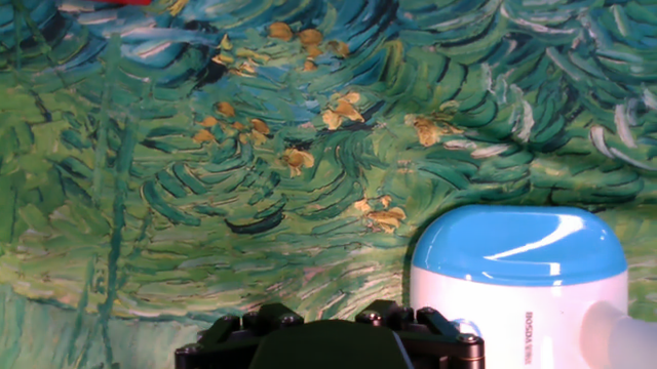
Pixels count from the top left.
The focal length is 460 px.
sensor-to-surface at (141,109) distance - 31.3 cm
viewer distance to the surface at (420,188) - 33.5 cm
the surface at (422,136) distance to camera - 32.9 cm
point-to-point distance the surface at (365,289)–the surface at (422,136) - 11.6 cm
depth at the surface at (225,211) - 31.8 cm
